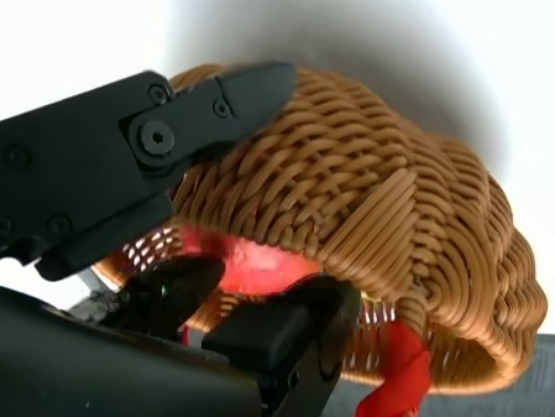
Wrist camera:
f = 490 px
**Question:** Depth check: is the basket at <397, 220> in front of the spot at pixel <377, 53> from the camera's point of view? Yes or no?
**Answer:** yes

**Question:** Depth of the spot at pixel <350, 73> from the viewer?
**Answer:** 0.240 meters

**Question:** I'd like the distance from the camera to the spot at pixel <542, 136>.
**Answer:** 0.249 meters

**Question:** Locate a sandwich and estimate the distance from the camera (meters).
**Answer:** no sandwich visible

